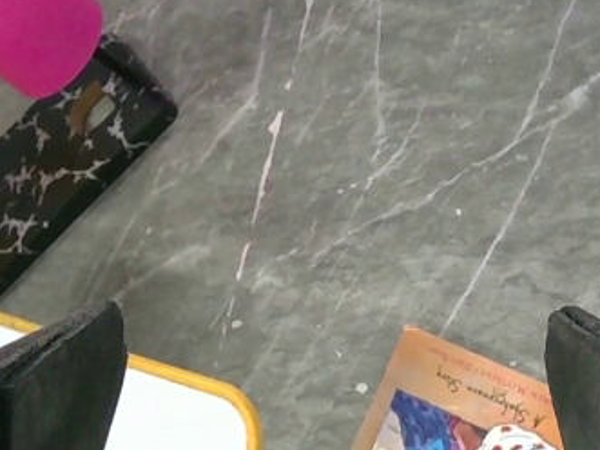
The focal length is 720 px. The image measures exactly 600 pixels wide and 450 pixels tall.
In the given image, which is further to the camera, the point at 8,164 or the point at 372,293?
the point at 8,164

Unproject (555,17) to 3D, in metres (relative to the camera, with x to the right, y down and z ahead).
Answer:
(0.180, -0.147, 0.489)

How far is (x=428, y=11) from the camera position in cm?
54.5

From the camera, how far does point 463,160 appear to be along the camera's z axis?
0.481 meters

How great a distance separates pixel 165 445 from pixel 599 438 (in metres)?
0.289

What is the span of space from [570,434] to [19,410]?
0.095m

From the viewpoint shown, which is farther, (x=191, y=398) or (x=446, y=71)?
(x=446, y=71)

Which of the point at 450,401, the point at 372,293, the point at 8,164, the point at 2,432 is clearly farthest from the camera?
the point at 8,164

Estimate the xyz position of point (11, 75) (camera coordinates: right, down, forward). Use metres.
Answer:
(-0.187, -0.097, 0.481)

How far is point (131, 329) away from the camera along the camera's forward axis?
56.5 cm

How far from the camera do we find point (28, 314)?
0.627 meters

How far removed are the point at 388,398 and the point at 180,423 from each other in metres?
0.134

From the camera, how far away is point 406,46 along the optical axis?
1.778ft

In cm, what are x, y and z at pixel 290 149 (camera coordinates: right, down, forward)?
(-0.6, -5.8, 55.7)

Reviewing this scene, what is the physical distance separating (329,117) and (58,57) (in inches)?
7.69

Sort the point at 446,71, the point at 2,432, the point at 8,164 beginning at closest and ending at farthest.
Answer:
the point at 2,432 < the point at 446,71 < the point at 8,164

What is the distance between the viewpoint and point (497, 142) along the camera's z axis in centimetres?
47.3

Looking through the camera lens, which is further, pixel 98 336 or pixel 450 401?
pixel 450 401

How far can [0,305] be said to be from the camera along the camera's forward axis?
2.125 feet

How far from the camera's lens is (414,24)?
0.548 m

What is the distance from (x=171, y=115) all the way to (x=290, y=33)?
125 millimetres

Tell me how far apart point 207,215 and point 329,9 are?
19.8 cm

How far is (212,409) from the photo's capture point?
344mm
